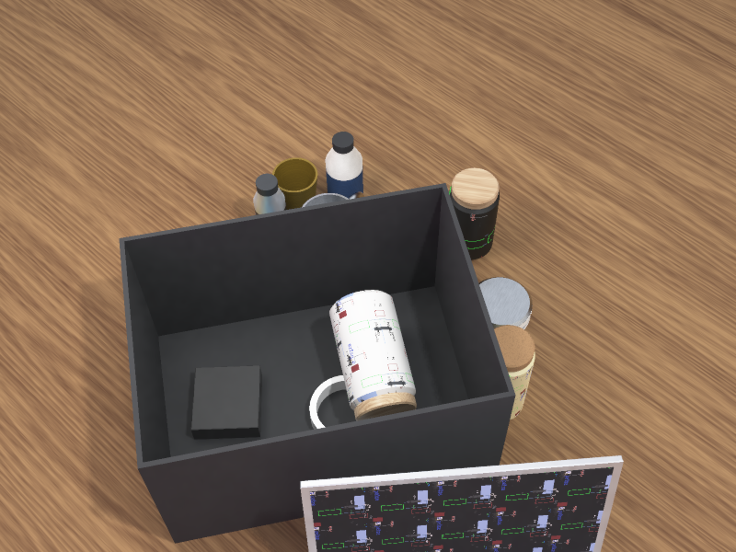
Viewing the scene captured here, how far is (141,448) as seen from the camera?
1021 mm

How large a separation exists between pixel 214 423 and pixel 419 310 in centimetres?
32.4

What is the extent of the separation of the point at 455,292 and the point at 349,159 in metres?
0.264

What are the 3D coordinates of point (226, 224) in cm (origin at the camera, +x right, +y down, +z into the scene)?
(-16.9, -6.2, 118.7)

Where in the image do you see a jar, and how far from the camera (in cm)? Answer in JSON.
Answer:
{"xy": [373, 354], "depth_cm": 120.1}

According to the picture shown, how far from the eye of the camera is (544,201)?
1.481 meters

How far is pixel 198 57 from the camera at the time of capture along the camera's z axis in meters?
1.667

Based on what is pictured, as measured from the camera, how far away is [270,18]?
1.720 meters

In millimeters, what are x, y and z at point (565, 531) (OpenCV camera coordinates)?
(220, 284, 1101)

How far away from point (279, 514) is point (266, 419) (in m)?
0.140

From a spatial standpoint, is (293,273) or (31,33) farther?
(31,33)

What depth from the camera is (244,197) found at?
1493 millimetres

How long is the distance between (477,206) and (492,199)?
0.072 feet

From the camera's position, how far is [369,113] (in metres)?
1.588

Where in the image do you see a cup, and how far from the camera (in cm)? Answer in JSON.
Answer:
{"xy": [296, 179], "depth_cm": 145.7}

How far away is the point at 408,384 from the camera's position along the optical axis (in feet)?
3.943

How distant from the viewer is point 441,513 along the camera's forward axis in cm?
105.8

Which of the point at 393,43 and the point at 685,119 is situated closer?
the point at 685,119

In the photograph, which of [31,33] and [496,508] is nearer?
[496,508]
